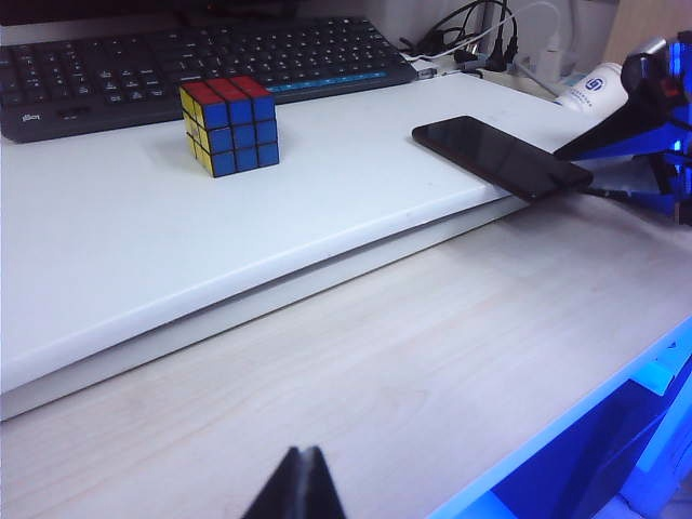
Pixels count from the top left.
| planar gripper move to the cube at x=229, y=114 | Left by 83 millimeters; up by 1 millimeter. |
